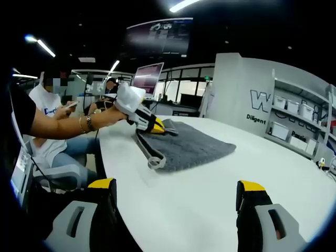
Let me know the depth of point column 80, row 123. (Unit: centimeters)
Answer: 24.8 centimeters
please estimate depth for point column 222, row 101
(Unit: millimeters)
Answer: 2687 millimeters
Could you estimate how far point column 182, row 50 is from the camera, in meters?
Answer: 0.554 meters
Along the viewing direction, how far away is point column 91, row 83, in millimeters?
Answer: 2603 millimeters
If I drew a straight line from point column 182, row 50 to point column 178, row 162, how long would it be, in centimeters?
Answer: 64.6 centimeters
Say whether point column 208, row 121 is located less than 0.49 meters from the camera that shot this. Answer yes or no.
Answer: No
